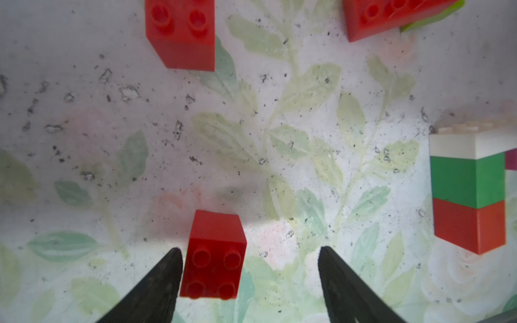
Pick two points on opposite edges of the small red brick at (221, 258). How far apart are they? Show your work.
Actual size ≈ 2.9 cm
Opposite edges: (186, 252), (243, 262)
Apparent size = √((243 − 186)² + (262 − 252)²) = 58 px
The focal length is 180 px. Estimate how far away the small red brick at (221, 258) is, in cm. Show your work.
Distance from the camera = focal length × actual size ÷ apparent size = 180 × 2.9 ÷ 58 = 9.0 cm
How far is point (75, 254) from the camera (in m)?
0.118
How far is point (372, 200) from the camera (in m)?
0.162
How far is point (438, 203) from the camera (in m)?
0.172
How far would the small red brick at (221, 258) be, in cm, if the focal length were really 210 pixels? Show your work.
Distance from the camera = focal length × actual size ÷ apparent size = 210 × 2.9 ÷ 58 = 10.5 cm
